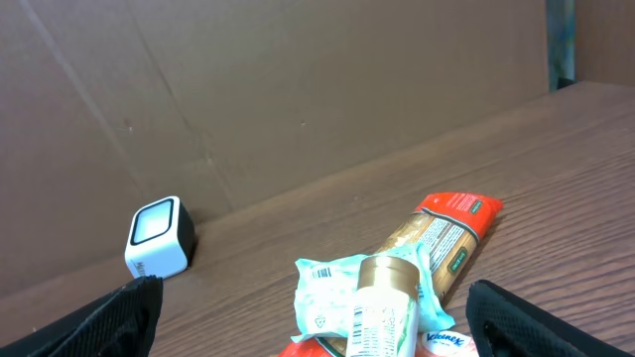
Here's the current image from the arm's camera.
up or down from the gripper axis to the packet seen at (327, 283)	down
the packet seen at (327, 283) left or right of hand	right
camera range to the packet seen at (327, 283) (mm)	289
